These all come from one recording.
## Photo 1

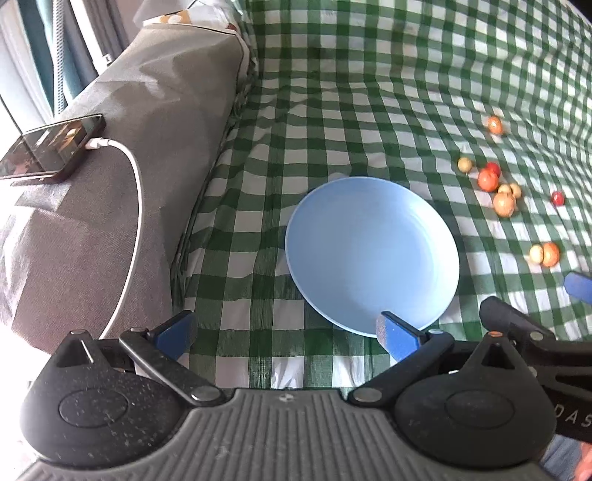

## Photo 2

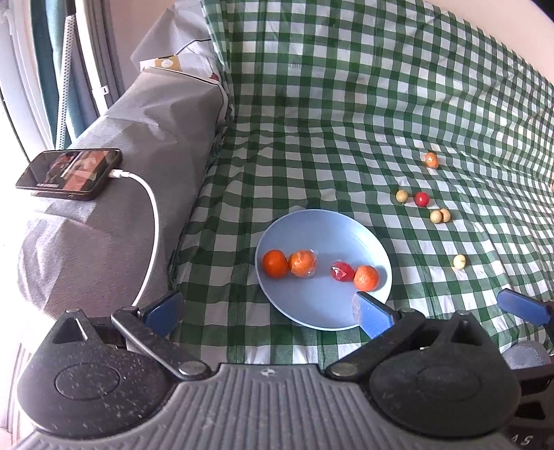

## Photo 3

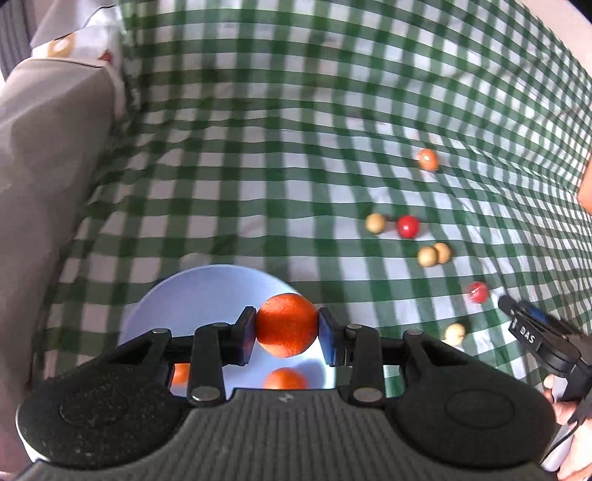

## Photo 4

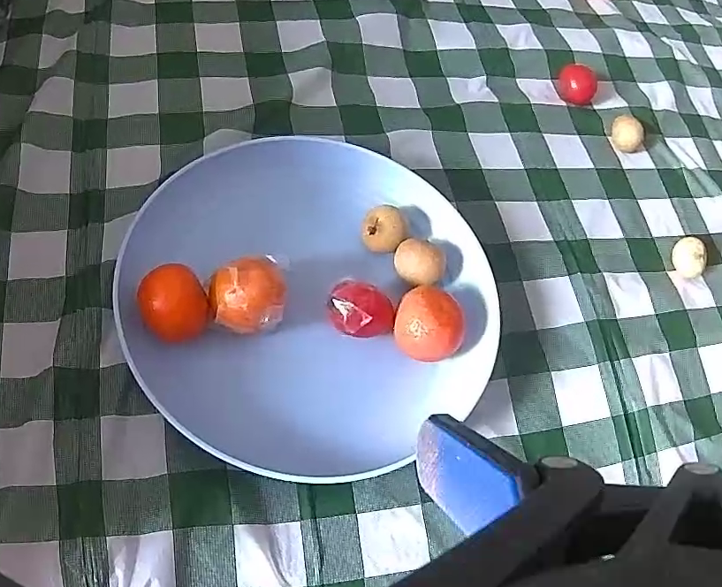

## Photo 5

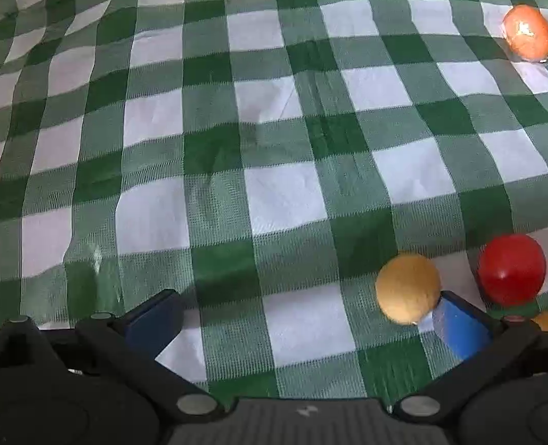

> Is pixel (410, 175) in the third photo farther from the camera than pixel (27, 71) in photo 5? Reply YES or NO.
YES
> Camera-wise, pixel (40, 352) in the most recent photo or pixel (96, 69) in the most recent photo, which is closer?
Pixel (40, 352) in the most recent photo
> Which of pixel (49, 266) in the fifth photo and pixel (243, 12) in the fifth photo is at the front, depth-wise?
Pixel (49, 266) in the fifth photo
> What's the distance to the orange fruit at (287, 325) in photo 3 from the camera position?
~12.5 centimeters
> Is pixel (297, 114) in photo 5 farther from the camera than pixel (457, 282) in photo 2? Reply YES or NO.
NO
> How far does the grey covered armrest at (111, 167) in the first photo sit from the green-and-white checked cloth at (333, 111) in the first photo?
~38.1 centimeters
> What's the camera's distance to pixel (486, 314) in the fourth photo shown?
~34.3 centimeters
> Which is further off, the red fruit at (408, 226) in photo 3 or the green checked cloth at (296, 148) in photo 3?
The green checked cloth
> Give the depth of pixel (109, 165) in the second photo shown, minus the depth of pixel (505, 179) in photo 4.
-19.2 centimeters
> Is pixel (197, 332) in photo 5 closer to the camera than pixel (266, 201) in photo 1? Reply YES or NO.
YES
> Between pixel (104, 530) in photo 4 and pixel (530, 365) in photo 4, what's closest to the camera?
Pixel (104, 530) in photo 4
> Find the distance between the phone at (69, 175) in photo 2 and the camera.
~21.6 centimeters
